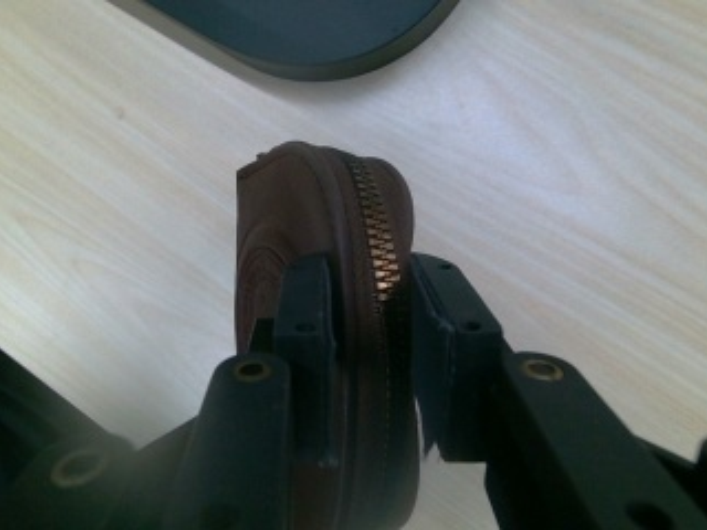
Input: What's the range from the camera to the pouch @ (325, 237) (centimeters)?
Output: 10.1 centimeters.
Input: Of the two, pixel (74, 403) and pixel (396, 248), which is closest to the camera?
Output: Pixel (396, 248).
Input: Of pixel (34, 418) and pixel (670, 164), which lies nearer to the camera?
Output: Pixel (670, 164).
Input: what is distance of pixel (321, 427) to the camera
Measure in centimeters.
Output: 7.7 centimeters.
